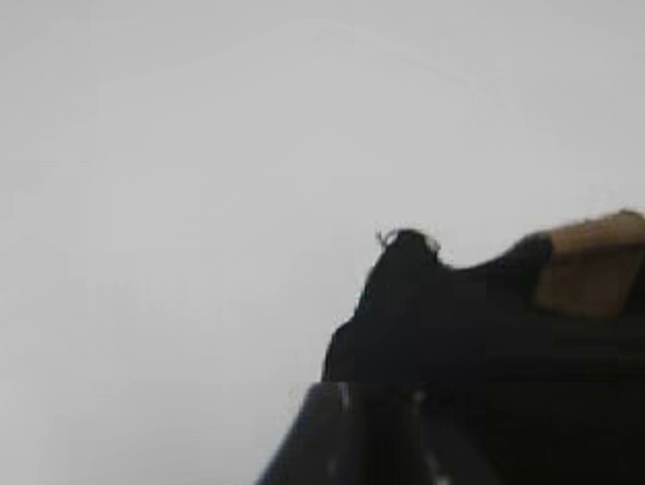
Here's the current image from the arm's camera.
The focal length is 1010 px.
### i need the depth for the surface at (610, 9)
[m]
It's about 0.729 metres away.

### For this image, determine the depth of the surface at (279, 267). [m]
Roughly 0.430 metres.

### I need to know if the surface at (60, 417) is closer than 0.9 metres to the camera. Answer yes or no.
yes

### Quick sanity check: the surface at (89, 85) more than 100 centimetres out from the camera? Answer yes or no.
no

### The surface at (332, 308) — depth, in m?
It's 0.412 metres away.

